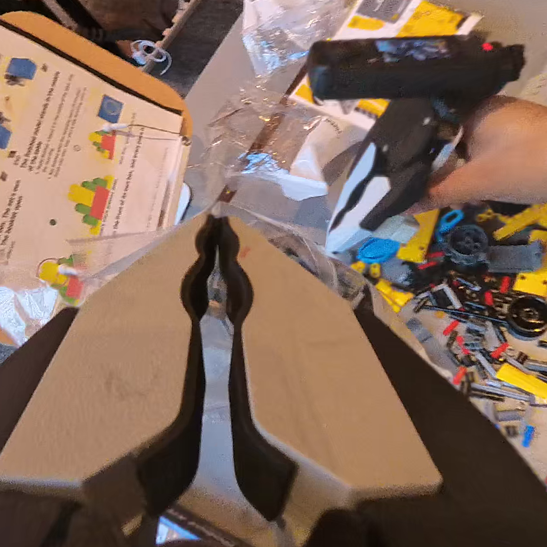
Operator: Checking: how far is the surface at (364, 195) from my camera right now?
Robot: 14.9in
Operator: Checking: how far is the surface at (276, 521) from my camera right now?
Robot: 16.7in
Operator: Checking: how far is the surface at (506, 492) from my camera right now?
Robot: 2.7in
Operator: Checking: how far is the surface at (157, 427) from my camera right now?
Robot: 2.8in
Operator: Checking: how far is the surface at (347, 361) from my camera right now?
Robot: 3.4in
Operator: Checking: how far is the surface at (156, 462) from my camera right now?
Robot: 2.7in
